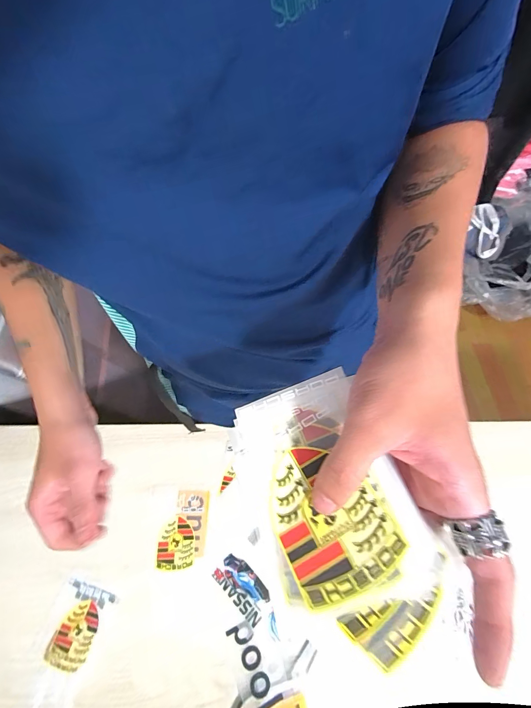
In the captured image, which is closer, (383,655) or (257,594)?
(383,655)

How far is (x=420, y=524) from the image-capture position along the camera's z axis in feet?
0.568

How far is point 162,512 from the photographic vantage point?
0.520m

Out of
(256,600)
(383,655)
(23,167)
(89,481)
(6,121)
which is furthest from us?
(256,600)

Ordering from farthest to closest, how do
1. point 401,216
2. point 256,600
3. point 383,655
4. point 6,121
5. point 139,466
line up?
1. point 139,466
2. point 256,600
3. point 401,216
4. point 6,121
5. point 383,655

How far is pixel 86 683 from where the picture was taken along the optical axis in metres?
0.426

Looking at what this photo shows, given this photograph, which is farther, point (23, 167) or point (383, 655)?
point (23, 167)

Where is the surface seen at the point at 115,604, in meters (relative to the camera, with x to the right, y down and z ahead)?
(-0.213, 0.355, 0.466)

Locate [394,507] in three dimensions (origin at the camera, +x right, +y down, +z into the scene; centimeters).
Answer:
(7.0, 8.4, 17.9)

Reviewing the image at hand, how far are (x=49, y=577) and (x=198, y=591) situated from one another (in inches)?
8.70

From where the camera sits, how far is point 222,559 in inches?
19.46

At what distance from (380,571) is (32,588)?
0.555 metres

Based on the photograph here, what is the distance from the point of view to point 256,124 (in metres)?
0.182

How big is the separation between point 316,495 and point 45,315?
1.073 feet

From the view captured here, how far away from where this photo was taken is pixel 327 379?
0.698 ft

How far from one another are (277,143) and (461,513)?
0.722ft

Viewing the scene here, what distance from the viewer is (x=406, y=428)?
160 mm

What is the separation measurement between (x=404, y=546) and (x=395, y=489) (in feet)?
0.090

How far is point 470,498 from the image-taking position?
15.6 centimetres

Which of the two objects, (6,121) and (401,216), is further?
(401,216)

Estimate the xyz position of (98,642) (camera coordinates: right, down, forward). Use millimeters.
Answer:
(-227, 392, 446)

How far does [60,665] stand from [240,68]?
2.175 ft

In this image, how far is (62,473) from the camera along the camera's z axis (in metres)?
0.296
